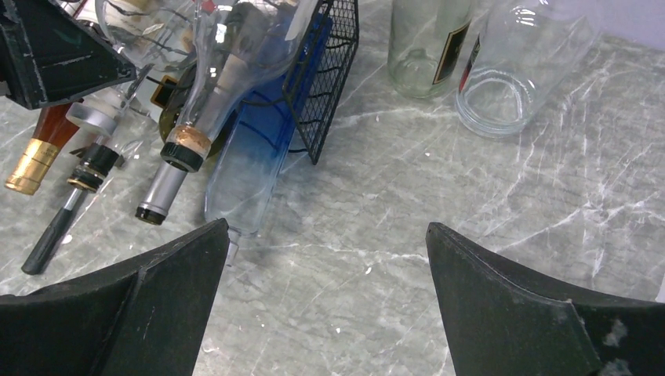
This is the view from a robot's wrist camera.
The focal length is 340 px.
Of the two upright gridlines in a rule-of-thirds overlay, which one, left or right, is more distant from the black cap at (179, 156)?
right
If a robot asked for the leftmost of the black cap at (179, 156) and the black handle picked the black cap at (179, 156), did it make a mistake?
yes
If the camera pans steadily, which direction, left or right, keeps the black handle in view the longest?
left
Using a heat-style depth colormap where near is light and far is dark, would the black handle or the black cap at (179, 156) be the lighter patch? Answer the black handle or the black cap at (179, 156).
the black cap
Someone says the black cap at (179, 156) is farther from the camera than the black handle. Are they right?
no
